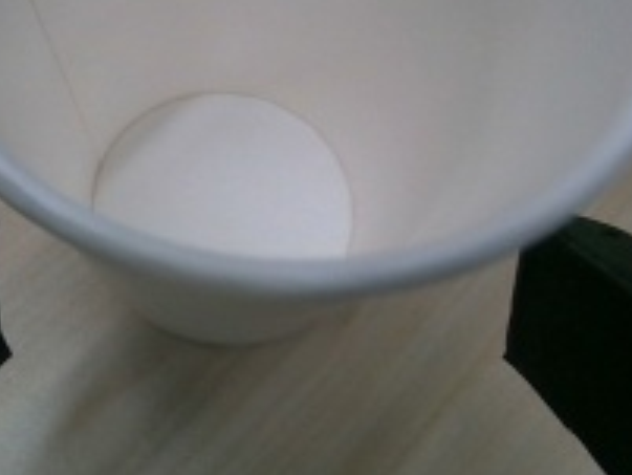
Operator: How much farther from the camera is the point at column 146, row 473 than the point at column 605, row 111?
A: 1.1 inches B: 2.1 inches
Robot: B
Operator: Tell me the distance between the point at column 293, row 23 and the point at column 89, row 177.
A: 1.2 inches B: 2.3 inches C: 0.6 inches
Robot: B
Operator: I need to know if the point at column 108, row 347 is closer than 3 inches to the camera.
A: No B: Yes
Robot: A
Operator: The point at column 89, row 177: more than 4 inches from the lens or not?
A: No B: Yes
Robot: B
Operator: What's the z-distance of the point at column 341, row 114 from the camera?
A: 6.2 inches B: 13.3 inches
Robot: A
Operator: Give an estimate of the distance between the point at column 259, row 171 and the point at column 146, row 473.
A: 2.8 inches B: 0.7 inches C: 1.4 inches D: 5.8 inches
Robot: A
